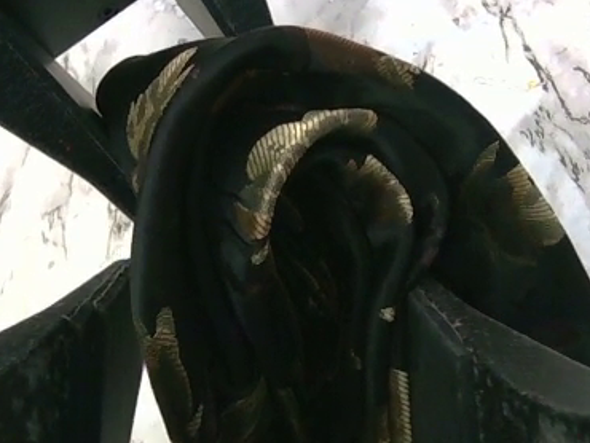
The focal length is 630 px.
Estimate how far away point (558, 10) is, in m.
0.173
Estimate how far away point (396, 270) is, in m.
0.113
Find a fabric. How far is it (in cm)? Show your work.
Position in the image: (306, 174)
Endpoints: (144, 353), (524, 169)
Apparent span = sqrt((524 - 144)**2 + (353 - 169)**2) = 422 px
True span ~ 7.6 cm
Depth = focal length * true span / apparent span = 630 * 7.6 / 422 = 11.3 cm
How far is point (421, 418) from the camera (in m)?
0.115
